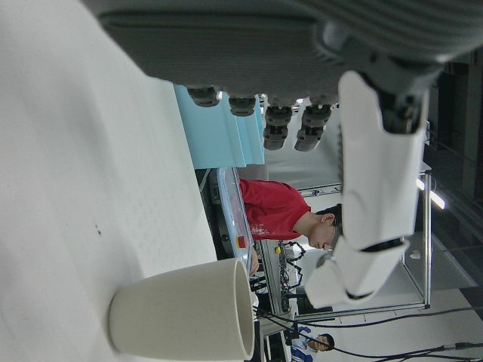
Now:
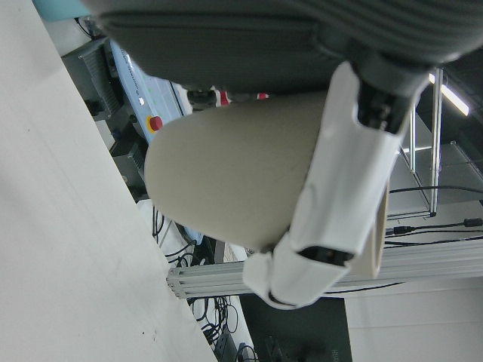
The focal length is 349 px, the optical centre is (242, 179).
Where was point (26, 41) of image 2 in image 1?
[191, 192]
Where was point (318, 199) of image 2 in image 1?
moved
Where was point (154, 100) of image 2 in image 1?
[236, 219]
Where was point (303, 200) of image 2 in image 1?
moved
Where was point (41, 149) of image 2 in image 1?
hidden
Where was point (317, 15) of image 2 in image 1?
on the gripper
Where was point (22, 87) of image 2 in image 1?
[191, 232]
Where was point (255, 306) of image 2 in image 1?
out of view
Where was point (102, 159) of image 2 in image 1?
hidden
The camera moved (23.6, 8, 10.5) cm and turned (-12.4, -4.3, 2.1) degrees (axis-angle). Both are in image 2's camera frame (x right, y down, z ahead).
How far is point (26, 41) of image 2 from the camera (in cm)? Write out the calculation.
Same point in image 1: (191, 192)
Lens distortion: small
Corrected for the turn = (191, 192) rotated by (12.4, 4.3, -2.1) degrees = (216, 117)
Parallax in x = 216 − 26 = 190 px
Pixels from centre = 216 − 242 = -26 px
Depth = (focal length × move right − pixels from centre × move ahead) / parallax = (349 × 23.6 − (-26) × 10.5) / 190 = (8236.4 − (-273)) / 190 = 8509.4 / 190 = 44.8 cm
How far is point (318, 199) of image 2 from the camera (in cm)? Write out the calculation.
Same point in image 1: it moved, so can't triangulate
Estimated depth ≈ 8.3 cm
